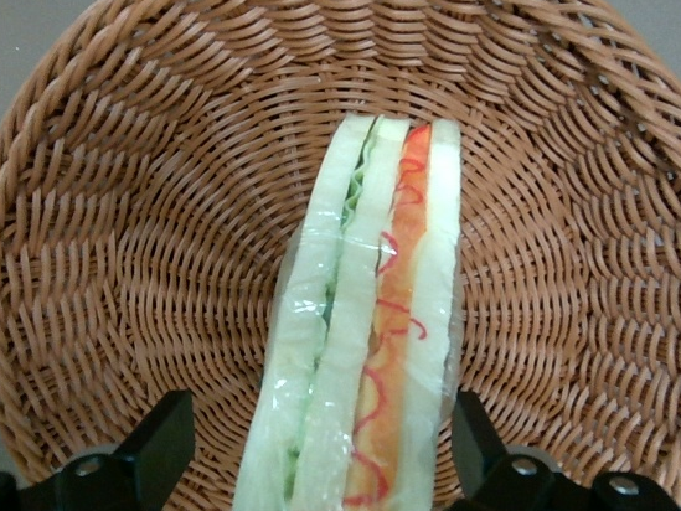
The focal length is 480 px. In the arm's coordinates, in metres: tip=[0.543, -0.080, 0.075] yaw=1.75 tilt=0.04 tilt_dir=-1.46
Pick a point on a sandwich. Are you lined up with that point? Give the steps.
Sandwich: at (321, 448)
Spot straight below the gripper: (326, 403)
Error right in the image ≈ 0.004 m
Error up in the image ≈ 0.011 m (as if seen from straight overhead; perspective puts the point's pixel below the landing spot)
Image right, in the arm's axes = (cos(yaw), sin(yaw)) = (cos(1.75), sin(1.75)) = (-0.178, 0.984)
Image up, in the arm's axes = (-sin(yaw), cos(yaw)) = (-0.984, -0.178)
Move = error right · image right + error up · image up = 0.004 · (-0.178, 0.984) + 0.011 · (-0.984, -0.178) = (-0.012, 0.002) m
Target = tip + move = (0.543, -0.080) + (-0.012, 0.002) = (0.531, -0.078) m
Length of the move = √((-0.012)² + 0.002²) = 0.012 m
Lined up (within 0.02 m)? 0.012 < 0.02, so yes
